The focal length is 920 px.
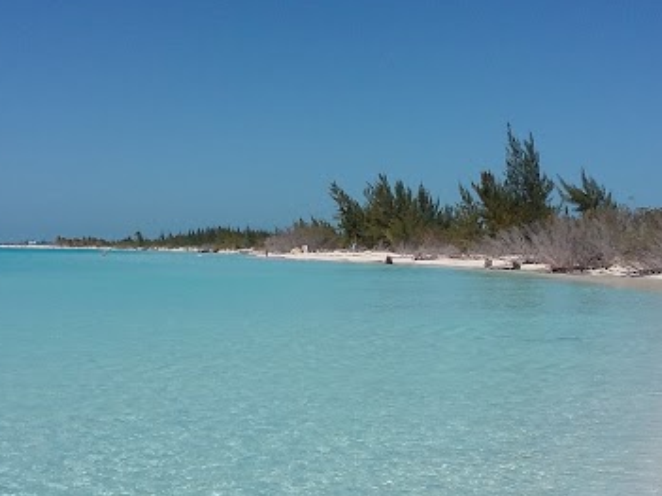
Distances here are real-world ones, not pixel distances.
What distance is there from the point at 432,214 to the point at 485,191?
12335 mm

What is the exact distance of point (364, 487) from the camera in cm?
425

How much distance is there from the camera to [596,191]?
131ft

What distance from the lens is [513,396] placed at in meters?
6.71

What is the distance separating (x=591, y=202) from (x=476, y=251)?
555 centimetres

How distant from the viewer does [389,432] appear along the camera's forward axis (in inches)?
216

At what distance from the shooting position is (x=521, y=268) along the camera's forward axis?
32.8 metres

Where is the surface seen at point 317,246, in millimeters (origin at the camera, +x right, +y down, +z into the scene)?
(-880, -107, 61730)

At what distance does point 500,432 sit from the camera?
5431mm

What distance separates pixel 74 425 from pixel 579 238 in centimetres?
2694

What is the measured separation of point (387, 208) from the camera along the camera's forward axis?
54.9 m

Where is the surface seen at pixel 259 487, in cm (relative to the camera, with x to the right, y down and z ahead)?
(-34, 112, 427)

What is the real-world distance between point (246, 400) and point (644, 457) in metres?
2.93

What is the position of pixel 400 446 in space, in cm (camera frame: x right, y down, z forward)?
(39, 111, 512)

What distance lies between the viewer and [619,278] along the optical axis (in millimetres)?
26038

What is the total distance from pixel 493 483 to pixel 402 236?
47.9m

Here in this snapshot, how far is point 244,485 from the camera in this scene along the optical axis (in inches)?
170
